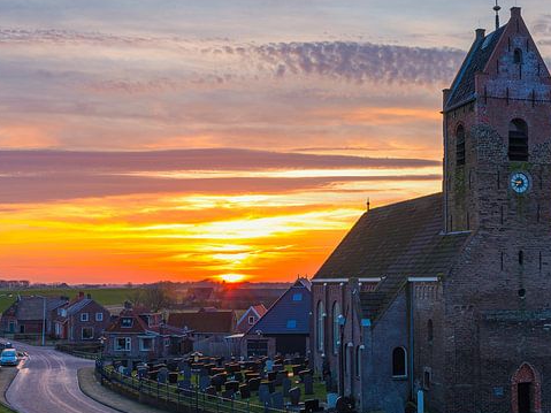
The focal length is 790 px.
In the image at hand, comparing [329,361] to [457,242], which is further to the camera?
[329,361]

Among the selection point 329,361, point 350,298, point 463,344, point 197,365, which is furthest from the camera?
point 197,365

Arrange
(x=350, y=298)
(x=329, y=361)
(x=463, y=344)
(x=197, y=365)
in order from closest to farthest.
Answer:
(x=463, y=344) → (x=350, y=298) → (x=329, y=361) → (x=197, y=365)

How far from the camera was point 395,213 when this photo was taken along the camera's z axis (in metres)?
59.7

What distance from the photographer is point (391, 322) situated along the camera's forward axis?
151 feet

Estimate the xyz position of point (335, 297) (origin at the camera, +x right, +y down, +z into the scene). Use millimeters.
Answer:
(4683, 7105, 61630)

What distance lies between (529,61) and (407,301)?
603 inches

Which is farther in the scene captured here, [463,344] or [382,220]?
[382,220]

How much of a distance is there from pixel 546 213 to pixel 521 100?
638cm

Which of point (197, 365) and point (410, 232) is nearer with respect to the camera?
point (410, 232)

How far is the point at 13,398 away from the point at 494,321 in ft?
107

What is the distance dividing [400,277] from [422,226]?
18.5 feet

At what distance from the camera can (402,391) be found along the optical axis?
45429mm

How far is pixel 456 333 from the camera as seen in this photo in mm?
41039

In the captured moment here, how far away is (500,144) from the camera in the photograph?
42783 millimetres

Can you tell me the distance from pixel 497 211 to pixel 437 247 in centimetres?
485

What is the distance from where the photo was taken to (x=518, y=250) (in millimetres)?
42251

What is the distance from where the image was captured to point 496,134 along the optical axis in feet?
140

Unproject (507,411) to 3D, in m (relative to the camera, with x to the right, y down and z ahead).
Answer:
(12.25, 10.80, 40.78)

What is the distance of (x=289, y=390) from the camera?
50.5 m

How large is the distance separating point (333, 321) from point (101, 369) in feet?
64.1

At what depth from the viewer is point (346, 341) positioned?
4875cm

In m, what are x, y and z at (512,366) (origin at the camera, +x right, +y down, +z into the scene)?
(12.57, 8.48, 41.09)
